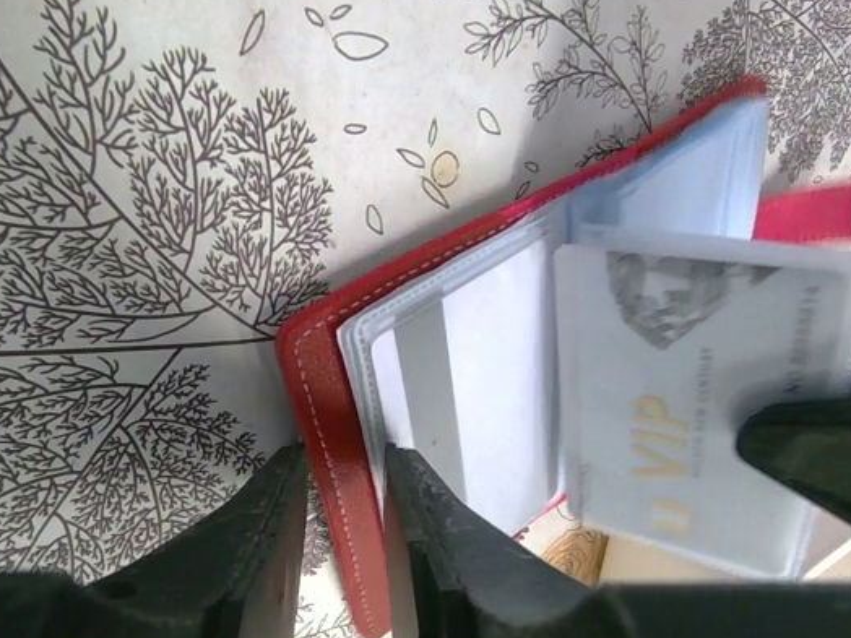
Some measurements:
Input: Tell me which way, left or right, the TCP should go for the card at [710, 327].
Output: Right
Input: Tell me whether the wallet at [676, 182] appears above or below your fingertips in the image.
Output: Above
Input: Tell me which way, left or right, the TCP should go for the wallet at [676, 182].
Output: Right
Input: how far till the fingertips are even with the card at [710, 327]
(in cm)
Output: 1.9 cm
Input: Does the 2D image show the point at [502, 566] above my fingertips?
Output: No
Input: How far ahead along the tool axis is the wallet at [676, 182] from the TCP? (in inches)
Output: 2.8 in
